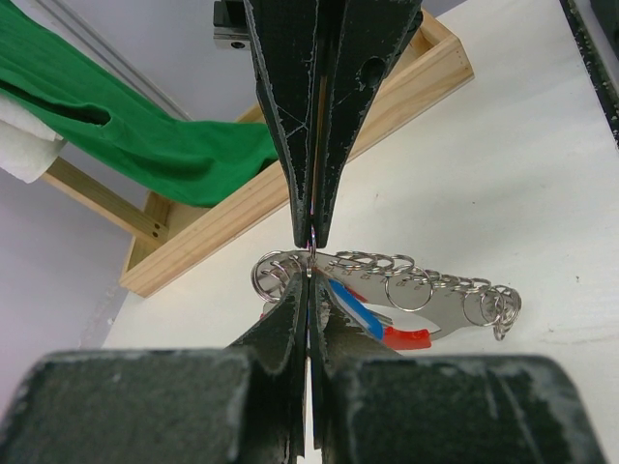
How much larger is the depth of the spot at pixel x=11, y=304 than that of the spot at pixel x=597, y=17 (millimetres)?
185 mm
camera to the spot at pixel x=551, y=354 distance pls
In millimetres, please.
229 mm
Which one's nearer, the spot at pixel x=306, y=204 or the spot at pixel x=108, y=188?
the spot at pixel x=306, y=204
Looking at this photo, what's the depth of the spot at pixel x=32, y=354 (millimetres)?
547 mm
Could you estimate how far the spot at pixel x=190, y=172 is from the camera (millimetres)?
568 mm
